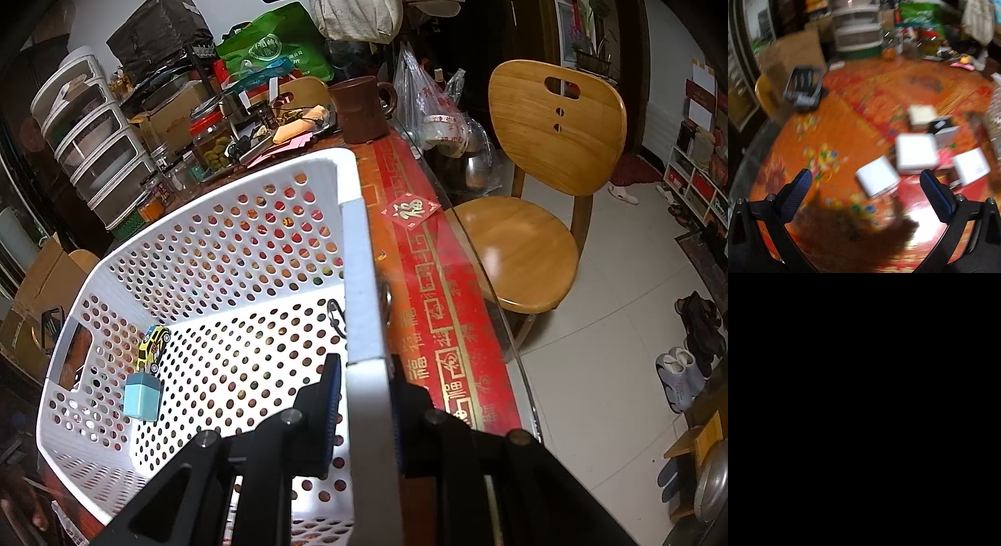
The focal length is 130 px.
The difference in camera distance, the tablecloth at x=849, y=118 minus the cream-topped box at x=922, y=114, is 5.9 centimeters.
Seen from the camera, the larger white square box at x=916, y=153 lies at a depth of 16.8 centimeters.
The direct distance between the cream-topped box at x=922, y=114 and the tablecloth at x=849, y=118 works out to 15.6 centimeters.
